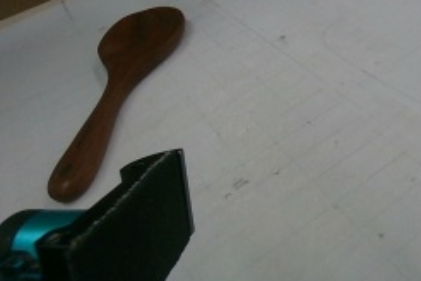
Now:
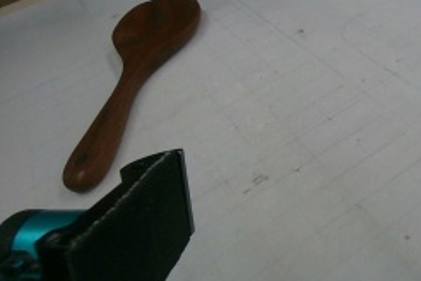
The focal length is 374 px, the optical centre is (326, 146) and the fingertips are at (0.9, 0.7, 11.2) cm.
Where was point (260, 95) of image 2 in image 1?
[242, 101]
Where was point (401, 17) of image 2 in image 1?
[380, 21]
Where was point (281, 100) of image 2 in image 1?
[262, 105]
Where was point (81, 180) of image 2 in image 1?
[65, 191]
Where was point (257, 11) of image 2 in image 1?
[241, 19]
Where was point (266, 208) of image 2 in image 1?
[246, 211]
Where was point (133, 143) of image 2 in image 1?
[117, 153]
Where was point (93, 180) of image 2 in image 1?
[77, 190]
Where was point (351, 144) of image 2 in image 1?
[329, 146]
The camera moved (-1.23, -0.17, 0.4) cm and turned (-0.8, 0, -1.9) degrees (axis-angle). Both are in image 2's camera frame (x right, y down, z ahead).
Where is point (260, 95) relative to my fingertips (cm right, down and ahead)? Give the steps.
Same point in image 1: (242, 101)
Lens distortion: small
Without the rotation = (242, 101) rotated by (0.8, 0, 1.9) degrees = (243, 93)
Shift in x = 243 - 260 = -17 px
Pixels from centre = 243 - 326 = -83 px
Depth = (focal length × move right - pixels from centre × move ahead) / shift = (374 × (-1.23) - (-83) × 0.4) / (-17) = (-460.02 - (-33.2)) / (-17) = -426.82 / (-17) = 25.1 cm
Right of the camera = (x - centre x) × depth / focal length = (260 - 326) × 25.1 / 374 = -4.4 cm
Down from the camera = (y - centre y) × depth / focal length = (95 - 146) × 25.1 / 374 = -3.4 cm
Offset = (right, down, depth) - fingertips = (-4.4, -3.4, 25.1) - (0.9, 0.7, 11.2) = (-5.3, -4.1, 13.9) cm
Would the fingertips close on that exact spot? no
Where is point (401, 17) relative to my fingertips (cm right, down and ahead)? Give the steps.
Same point in image 1: (380, 21)
Lens distortion: small
Without the rotation = (380, 21) rotated by (0.8, 0, 1.9) degrees = (384, 17)
Shift in x = 384 - 401 = -17 px
Pixels from centre = 384 - 326 = 58 px
Depth = (focal length × move right - pixels from centre × move ahead) / shift = (374 × (-1.23) - 58 × 0.4) / (-17) = (-460.02 - 23.2) / (-17) = -483.22 / (-17) = 28.4 cm
Right of the camera = (x - centre x) × depth / focal length = (401 - 326) × 28.4 / 374 = 5.7 cm
Down from the camera = (y - centre y) × depth / focal length = (17 - 146) × 28.4 / 374 = -9.8 cm
Offset = (right, down, depth) - fingertips = (5.7, -9.8, 28.4) - (0.9, 0.7, 11.2) = (4.8, -10.5, 17.2) cm
Would the fingertips close on that exact spot? no
